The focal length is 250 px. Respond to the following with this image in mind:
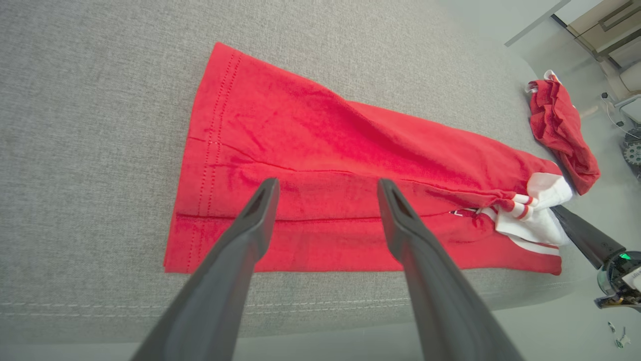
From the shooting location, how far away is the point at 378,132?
19.0 cm

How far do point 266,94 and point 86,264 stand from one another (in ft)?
0.471

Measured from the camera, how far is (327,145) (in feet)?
0.598

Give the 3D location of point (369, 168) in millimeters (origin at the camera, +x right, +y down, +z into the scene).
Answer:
(39, -4, 191)

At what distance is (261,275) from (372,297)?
0.099 m

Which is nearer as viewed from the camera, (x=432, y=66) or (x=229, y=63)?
(x=229, y=63)

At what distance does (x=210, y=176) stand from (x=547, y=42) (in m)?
3.294

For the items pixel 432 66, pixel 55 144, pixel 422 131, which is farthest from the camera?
pixel 432 66

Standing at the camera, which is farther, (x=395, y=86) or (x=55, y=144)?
(x=395, y=86)

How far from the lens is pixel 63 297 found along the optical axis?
12.4 cm

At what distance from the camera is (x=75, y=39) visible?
13.7 cm

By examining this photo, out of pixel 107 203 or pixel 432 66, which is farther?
pixel 432 66

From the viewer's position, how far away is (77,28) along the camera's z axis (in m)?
0.139

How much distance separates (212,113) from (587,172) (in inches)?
19.60

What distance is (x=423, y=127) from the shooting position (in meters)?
0.221

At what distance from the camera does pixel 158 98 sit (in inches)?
5.86

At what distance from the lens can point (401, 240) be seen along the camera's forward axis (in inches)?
3.04

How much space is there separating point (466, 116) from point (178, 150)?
294 millimetres

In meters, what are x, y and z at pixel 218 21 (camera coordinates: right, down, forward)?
(-0.077, -0.114, 0.179)

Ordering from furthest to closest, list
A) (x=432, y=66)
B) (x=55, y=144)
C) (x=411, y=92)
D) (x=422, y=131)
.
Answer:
(x=432, y=66) → (x=411, y=92) → (x=422, y=131) → (x=55, y=144)

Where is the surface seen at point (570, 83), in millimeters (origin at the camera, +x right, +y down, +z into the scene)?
(2275, -820, 2097)

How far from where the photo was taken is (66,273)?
12.4cm

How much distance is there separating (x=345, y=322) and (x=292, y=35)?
246mm
